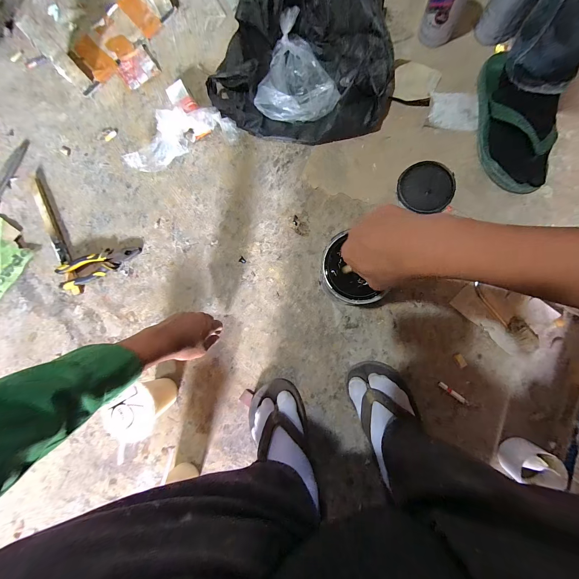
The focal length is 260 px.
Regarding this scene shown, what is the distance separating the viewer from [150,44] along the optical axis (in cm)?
59.0

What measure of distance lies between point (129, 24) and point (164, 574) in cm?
93.8

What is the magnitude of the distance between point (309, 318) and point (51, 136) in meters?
0.725

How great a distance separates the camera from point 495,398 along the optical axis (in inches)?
17.80

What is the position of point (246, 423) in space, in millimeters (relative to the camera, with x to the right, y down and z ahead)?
(-83, 257, 495)

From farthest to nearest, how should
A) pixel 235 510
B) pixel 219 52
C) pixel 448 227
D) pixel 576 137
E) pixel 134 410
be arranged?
pixel 219 52 > pixel 576 137 > pixel 134 410 > pixel 235 510 > pixel 448 227

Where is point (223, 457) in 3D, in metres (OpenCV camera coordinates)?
(-0.127, 0.320, 0.493)

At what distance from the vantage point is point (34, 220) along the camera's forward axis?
596mm

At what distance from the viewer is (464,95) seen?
0.493m

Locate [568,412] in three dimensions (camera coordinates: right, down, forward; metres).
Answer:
(0.455, 0.199, 0.421)

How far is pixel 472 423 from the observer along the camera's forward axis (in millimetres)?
448

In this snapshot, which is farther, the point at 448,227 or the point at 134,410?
the point at 134,410

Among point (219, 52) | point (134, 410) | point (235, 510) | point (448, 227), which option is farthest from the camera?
point (219, 52)

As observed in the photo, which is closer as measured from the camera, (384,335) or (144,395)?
(144,395)

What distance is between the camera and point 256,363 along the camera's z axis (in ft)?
1.640

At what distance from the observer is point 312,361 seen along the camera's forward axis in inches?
19.17

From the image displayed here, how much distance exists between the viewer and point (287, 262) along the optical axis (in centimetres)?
51.3

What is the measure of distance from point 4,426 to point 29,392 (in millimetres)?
26

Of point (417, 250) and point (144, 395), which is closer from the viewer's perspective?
point (417, 250)

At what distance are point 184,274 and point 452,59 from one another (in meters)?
0.691

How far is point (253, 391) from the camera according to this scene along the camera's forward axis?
49.6 cm

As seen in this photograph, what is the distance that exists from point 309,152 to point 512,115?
1.155 feet

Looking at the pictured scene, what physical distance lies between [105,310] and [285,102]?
0.561 m
